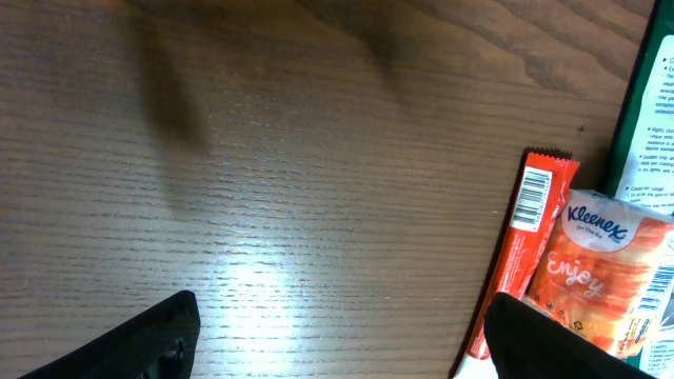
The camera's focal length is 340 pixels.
> If this photo were printed on thin paper and viewed through the back against a light, would the stick packet near (527, 242) appear to the right or left of the glove package near (652, 116)?
right
> Spin the picture half a turn in its own plane. Which side of the glove package near (652, 116) is the stick packet near (527, 242) on then, right or left?
right
> To get farther from the Kleenex pack near (600, 275), which way should the gripper slide sideways in the camera's view, right or left?
left
